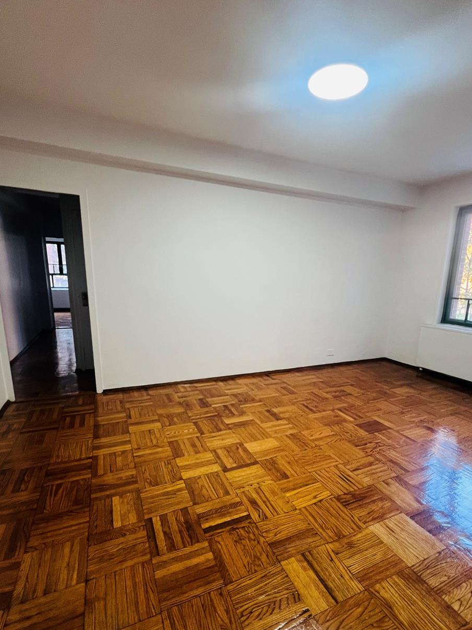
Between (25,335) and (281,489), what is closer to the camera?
(281,489)

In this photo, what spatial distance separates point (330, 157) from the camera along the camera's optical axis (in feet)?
11.0

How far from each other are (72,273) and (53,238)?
18.6 ft

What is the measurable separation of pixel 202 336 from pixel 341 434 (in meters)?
1.91

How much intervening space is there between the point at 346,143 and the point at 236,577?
3.44 meters

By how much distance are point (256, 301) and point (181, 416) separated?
5.55ft

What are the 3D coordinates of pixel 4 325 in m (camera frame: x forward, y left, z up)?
(3.51, 2.50, -0.15)

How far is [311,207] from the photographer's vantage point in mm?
3936

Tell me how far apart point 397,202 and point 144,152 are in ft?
10.4

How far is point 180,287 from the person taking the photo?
11.3ft

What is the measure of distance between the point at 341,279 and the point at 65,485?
381cm

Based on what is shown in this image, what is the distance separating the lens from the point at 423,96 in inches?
85.3

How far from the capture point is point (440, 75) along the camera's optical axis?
1.95 metres

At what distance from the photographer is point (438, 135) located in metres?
2.71

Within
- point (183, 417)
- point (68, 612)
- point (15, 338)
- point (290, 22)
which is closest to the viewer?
point (68, 612)

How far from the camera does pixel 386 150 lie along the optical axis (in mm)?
3061

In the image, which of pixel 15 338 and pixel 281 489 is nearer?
pixel 281 489

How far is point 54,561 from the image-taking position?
1294 millimetres

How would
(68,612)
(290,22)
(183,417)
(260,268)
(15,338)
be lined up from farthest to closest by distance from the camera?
(15,338)
(260,268)
(183,417)
(290,22)
(68,612)

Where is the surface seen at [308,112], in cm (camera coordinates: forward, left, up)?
(249, -58, 154)

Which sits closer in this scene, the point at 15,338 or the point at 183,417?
the point at 183,417

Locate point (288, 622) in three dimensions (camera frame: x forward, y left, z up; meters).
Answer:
(0.99, -0.20, -1.15)

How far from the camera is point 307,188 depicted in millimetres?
3617
